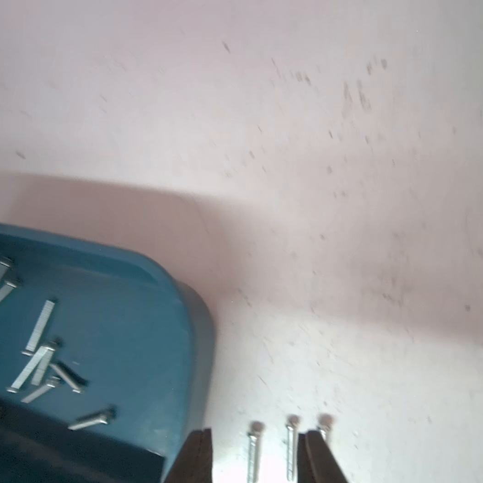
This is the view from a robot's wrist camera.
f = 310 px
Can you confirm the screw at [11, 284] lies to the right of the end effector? No
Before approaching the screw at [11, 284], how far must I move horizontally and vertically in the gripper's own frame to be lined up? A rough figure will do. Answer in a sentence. It's 209 mm to the left and 33 mm down in the gripper's frame.
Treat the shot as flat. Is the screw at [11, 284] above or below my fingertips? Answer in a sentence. In the shot, the screw at [11, 284] is above the fingertips.
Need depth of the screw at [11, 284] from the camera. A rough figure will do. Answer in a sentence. The depth is 254 mm.
